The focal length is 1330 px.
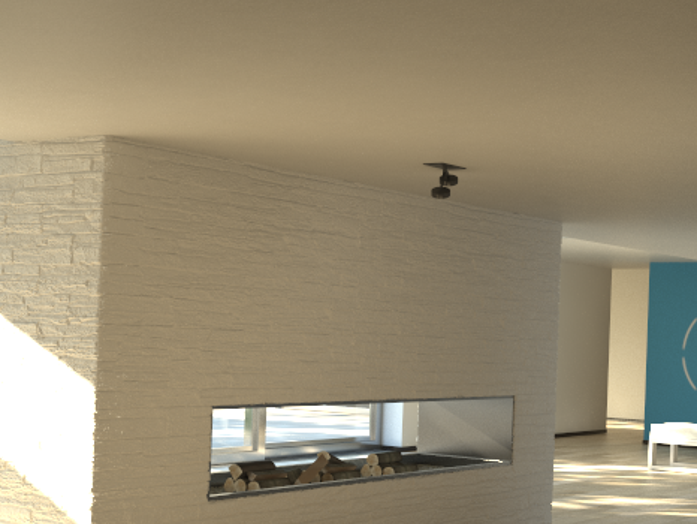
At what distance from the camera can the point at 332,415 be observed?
43.6 feet

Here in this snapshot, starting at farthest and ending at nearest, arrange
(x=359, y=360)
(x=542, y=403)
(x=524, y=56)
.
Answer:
1. (x=542, y=403)
2. (x=359, y=360)
3. (x=524, y=56)

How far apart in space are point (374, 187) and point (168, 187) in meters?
1.42

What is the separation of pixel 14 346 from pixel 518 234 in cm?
331

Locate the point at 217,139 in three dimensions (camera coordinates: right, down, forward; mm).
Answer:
(-508, -475, 5278)

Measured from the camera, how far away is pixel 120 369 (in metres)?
5.32

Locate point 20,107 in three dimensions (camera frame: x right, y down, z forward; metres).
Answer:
(-1.12, -0.53, 4.69)

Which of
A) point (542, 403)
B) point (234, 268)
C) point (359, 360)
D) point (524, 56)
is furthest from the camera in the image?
point (542, 403)

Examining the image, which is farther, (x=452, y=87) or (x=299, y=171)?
(x=299, y=171)

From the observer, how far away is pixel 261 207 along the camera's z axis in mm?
6003

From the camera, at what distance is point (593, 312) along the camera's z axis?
17115mm

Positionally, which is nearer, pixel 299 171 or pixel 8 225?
pixel 8 225

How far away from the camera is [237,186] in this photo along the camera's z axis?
5.87 meters

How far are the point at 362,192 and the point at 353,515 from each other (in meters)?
1.60

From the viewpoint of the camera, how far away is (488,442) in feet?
25.8

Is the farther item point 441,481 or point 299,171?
point 441,481

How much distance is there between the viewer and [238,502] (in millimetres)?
5865

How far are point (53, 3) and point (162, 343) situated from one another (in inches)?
99.1

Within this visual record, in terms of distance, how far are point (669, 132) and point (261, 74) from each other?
1531mm

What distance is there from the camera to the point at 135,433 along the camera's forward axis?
538 centimetres

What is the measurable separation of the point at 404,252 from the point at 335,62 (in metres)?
3.26

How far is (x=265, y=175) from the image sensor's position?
237 inches

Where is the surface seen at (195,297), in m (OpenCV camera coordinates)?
(-0.64, 0.15, 5.66)
